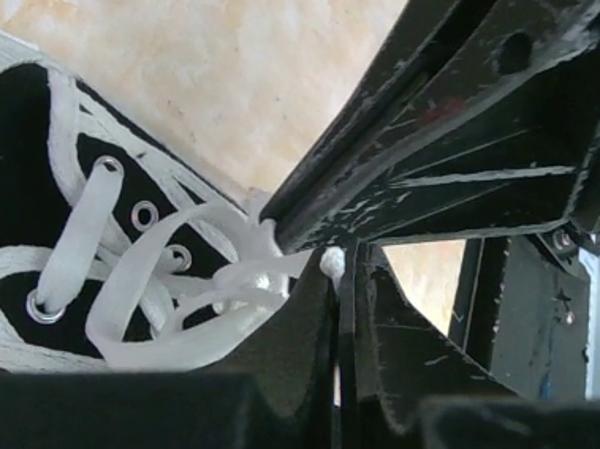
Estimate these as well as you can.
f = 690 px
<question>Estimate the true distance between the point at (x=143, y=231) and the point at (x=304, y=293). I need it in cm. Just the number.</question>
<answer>9.1</answer>
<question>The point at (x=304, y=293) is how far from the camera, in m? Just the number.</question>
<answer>0.112</answer>
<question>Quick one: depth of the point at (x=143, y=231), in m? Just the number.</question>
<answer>0.191</answer>
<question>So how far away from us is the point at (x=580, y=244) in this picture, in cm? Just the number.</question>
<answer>48.7</answer>
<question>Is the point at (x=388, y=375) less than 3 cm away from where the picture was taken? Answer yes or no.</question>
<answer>no</answer>
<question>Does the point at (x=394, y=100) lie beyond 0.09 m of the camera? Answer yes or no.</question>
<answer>yes</answer>
